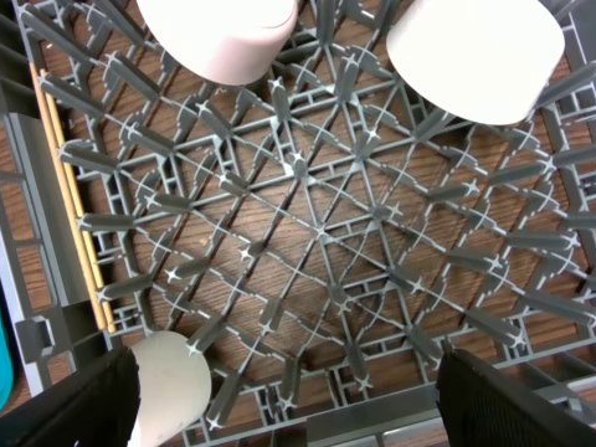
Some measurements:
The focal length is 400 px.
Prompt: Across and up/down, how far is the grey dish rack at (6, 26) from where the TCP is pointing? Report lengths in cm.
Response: 24.9 centimeters left, 8.2 centimeters up

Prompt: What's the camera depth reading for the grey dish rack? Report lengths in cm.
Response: ~35.0 centimeters

